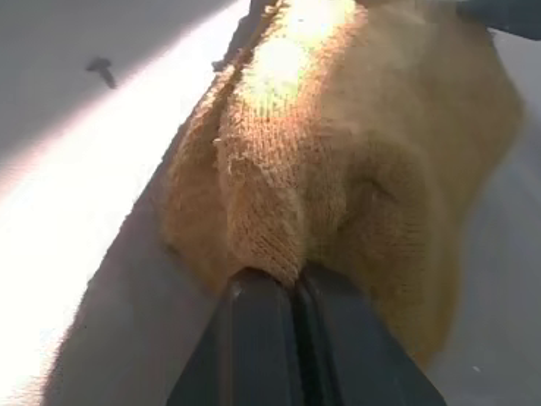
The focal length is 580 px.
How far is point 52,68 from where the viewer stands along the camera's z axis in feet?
0.417

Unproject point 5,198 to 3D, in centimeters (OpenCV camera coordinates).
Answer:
(-4.9, -0.1, 10.3)

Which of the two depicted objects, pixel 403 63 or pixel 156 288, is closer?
pixel 156 288

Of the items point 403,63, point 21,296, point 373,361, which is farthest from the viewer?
point 403,63

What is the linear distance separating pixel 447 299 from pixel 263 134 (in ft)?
0.175

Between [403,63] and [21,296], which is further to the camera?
[403,63]

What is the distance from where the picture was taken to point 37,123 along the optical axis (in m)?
0.116

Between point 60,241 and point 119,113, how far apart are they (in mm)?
39

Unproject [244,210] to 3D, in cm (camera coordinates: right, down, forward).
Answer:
(-0.4, 0.1, 9.2)

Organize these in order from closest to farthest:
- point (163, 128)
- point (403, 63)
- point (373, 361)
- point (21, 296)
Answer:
point (373, 361)
point (21, 296)
point (163, 128)
point (403, 63)

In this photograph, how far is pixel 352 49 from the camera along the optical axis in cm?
16.2

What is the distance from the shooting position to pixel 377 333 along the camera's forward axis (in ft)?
0.238

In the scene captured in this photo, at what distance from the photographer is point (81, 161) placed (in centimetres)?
11.9

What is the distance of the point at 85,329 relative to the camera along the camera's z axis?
99 mm

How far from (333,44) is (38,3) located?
7.5cm

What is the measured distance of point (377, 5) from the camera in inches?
7.83

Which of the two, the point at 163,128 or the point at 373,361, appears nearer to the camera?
the point at 373,361

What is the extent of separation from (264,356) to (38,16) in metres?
0.104

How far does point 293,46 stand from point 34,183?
0.234ft

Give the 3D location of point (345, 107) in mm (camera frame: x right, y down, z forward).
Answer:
(16, -20, 124)

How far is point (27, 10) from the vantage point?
0.431ft

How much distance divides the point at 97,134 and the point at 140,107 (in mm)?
17

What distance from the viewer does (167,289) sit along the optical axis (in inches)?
4.41
